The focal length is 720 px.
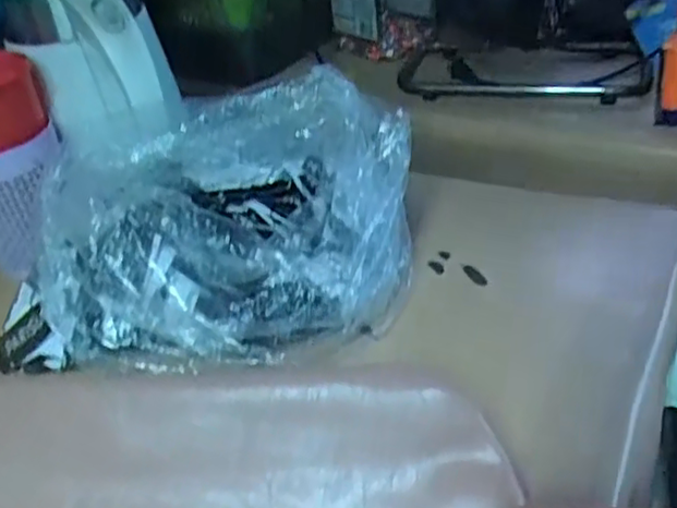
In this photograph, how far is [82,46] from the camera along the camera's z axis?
1.976 feet

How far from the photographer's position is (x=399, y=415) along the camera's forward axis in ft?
1.270

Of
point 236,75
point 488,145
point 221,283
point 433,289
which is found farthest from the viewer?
point 236,75

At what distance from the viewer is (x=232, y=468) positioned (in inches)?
15.26

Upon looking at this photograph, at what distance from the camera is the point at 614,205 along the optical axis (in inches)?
23.74

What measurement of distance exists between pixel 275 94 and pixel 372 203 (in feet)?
0.360

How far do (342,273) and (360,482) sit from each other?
18.8 centimetres

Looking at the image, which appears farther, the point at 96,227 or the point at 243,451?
the point at 96,227

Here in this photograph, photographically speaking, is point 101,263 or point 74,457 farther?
point 101,263

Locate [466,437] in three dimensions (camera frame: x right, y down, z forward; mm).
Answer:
(66, 96, 376)

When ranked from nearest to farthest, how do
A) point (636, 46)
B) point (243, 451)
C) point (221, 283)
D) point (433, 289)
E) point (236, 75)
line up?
point (243, 451) < point (221, 283) < point (433, 289) < point (636, 46) < point (236, 75)

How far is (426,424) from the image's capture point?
1.254 ft

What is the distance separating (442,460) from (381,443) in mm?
33

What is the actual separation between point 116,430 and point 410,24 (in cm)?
77.4

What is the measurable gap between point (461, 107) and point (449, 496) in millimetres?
571

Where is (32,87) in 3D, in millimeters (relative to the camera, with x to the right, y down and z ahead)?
(-253, -137, 595)

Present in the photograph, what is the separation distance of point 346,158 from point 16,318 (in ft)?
0.891

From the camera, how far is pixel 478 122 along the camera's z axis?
81.8 cm

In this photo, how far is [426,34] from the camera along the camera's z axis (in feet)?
3.268

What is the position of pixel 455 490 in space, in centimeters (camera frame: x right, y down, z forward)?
(5.9, 12.0, 36.7)

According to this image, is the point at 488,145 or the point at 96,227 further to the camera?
the point at 488,145

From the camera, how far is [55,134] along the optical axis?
0.621m

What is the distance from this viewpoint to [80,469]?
39.5 cm
